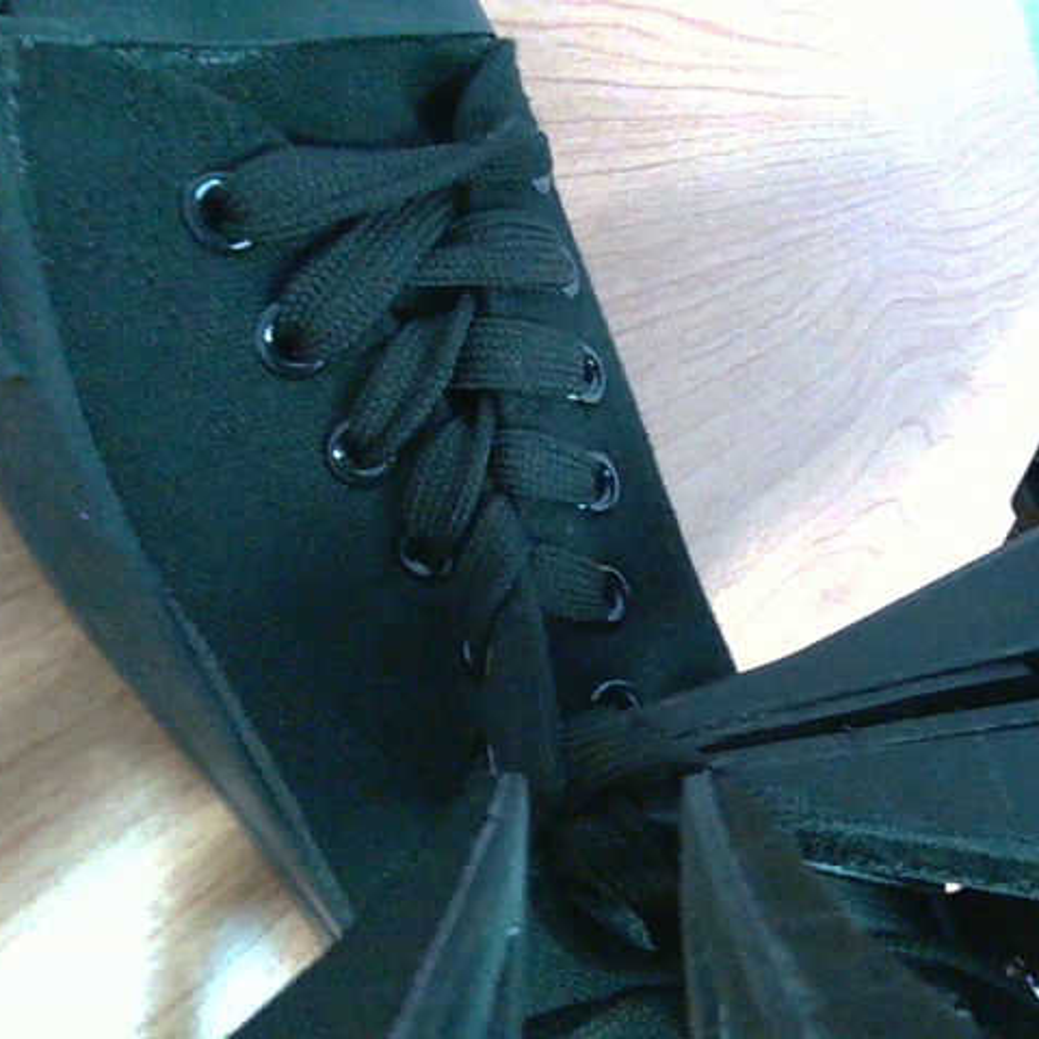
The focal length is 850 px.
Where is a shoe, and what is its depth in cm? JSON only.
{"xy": [278, 366], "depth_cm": 10.4}
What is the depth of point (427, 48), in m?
0.115
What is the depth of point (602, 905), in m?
0.101
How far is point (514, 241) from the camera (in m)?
0.113
